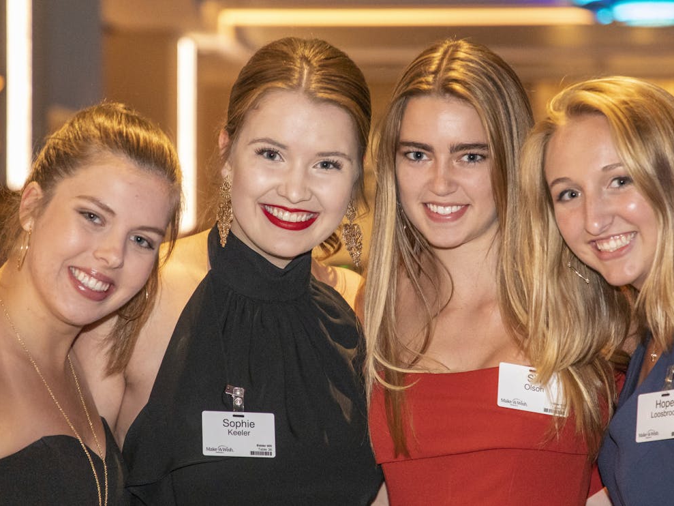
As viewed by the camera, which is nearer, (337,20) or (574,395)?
(574,395)

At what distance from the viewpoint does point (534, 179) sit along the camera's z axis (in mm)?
2271

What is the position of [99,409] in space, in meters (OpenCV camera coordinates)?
(-0.57, 0.38, 2.21)

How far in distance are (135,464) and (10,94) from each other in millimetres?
5058

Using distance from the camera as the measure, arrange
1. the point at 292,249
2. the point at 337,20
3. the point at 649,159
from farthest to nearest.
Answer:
the point at 337,20, the point at 292,249, the point at 649,159

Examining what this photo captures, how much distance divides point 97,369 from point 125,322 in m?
0.14

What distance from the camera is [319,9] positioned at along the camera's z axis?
9.01 meters

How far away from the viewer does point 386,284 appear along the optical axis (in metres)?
2.54

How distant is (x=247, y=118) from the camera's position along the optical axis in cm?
231

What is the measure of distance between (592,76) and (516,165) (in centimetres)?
29

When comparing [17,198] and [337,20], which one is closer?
[17,198]

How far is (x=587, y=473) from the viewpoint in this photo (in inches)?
91.5

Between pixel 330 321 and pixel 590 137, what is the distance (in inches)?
33.8

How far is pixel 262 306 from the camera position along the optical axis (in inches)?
95.0

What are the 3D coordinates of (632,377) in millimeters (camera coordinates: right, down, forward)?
(684, 288, 2109)

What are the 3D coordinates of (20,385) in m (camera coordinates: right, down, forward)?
(-0.65, 0.27, 1.90)

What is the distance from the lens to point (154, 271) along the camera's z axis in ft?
7.27

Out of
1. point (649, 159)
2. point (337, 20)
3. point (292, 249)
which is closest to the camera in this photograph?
point (649, 159)

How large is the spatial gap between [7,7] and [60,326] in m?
5.10

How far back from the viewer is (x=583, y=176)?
2.04 metres

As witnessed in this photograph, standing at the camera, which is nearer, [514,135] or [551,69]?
[514,135]

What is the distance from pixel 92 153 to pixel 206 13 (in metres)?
6.86

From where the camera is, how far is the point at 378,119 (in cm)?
253
